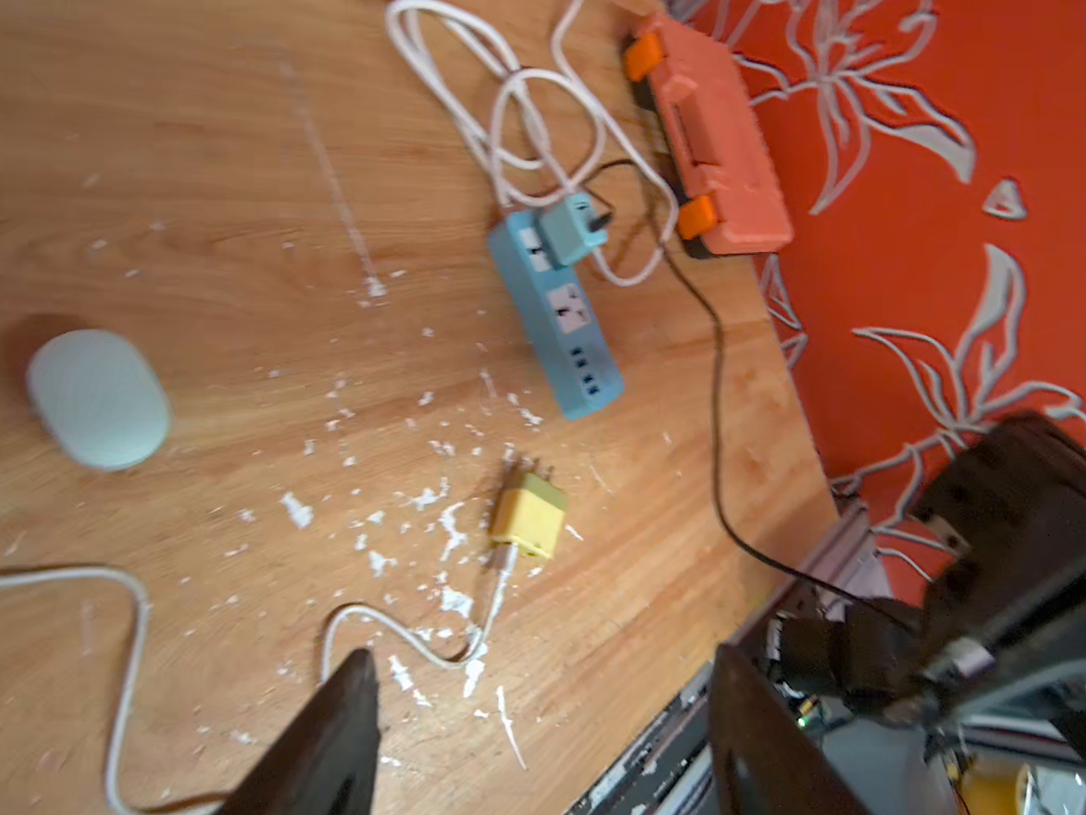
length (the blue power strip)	15.7 centimeters
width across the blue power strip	5.4 centimeters
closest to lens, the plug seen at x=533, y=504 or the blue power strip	the plug
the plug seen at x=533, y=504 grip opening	4.7 centimeters
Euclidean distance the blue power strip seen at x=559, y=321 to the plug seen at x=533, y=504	13.4 centimeters
